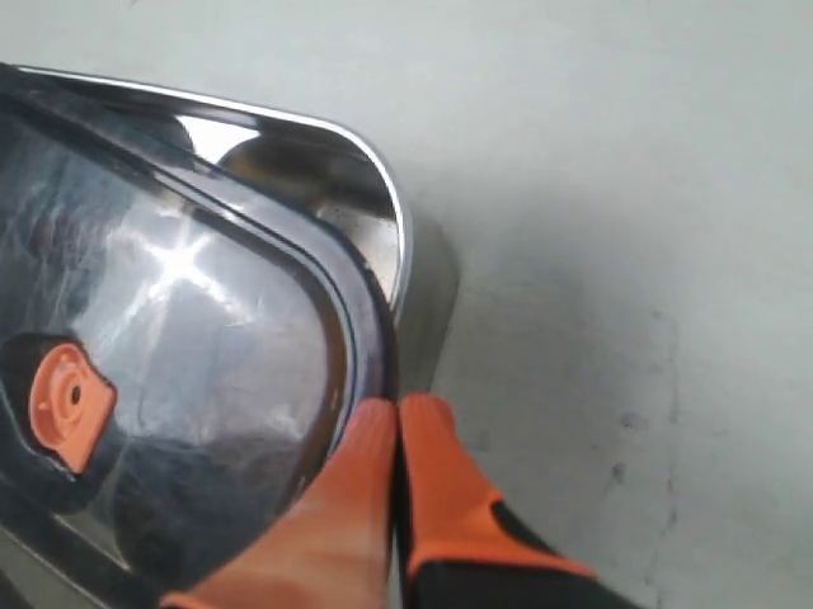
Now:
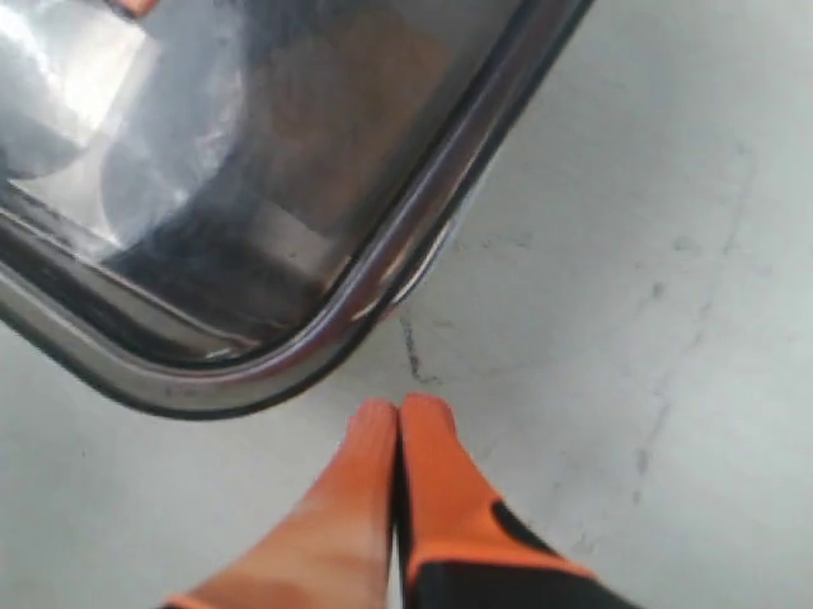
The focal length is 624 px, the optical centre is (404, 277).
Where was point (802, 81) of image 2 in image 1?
[695, 234]
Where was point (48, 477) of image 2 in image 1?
out of view
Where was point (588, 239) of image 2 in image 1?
[536, 432]
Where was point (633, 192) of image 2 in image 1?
[564, 378]
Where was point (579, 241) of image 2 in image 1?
[529, 436]
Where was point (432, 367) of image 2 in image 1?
hidden
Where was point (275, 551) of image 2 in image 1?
on the gripper
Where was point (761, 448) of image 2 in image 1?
out of view
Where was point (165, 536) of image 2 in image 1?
out of view
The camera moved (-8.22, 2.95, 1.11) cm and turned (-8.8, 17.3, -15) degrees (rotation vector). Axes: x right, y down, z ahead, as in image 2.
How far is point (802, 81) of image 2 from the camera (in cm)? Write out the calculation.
Match in image 1: (695, 234)
Lens distortion: small
With the camera's turn undone = (695, 234) rotated by (8.8, -17.3, 15) degrees = (505, 193)
Parallax in x = 505 − 802 = -297 px
Pixels from centre = 505 − 404 = 101 px
Depth = (focal length × move right − pixels from centre × move ahead) / parallax = (624 × (-8.22) − 101 × 1.11) / (-297) = (-5129.28 − 112.11) / (-297) = -5241.39 / (-297) = 17.6 cm
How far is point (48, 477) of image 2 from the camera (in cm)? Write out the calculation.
Match in image 1: out of view, so can't triangulate
Estimated depth ≈ 20.6 cm
